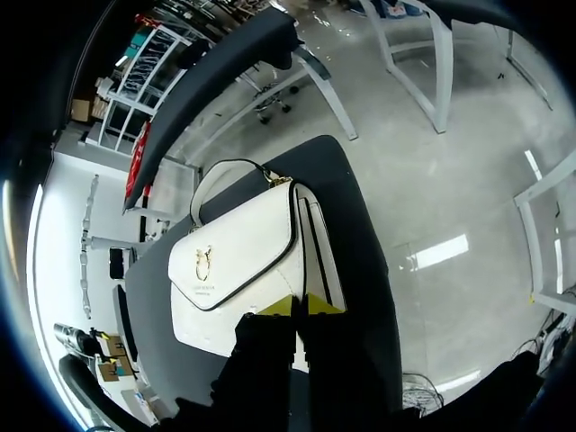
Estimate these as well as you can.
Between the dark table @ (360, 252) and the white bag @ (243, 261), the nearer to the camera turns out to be the white bag.
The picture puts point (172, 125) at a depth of 56 centimetres.
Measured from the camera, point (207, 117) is 206 centimetres away.
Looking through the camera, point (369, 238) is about 15 centimetres away.
